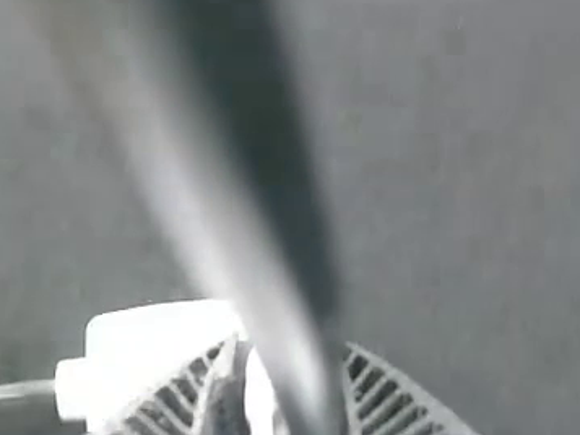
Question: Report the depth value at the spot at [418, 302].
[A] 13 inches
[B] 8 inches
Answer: [B]

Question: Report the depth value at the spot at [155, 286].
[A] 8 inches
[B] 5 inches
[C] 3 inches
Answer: [A]

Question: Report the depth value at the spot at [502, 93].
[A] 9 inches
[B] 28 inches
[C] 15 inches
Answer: [A]

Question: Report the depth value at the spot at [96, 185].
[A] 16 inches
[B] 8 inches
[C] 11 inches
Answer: [B]

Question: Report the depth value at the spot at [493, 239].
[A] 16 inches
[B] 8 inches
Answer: [B]

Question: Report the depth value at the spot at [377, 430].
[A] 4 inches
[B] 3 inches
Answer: [A]

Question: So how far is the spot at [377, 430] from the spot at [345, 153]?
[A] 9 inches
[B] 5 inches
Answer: [B]

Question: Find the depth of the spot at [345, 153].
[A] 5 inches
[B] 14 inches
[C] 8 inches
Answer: [C]

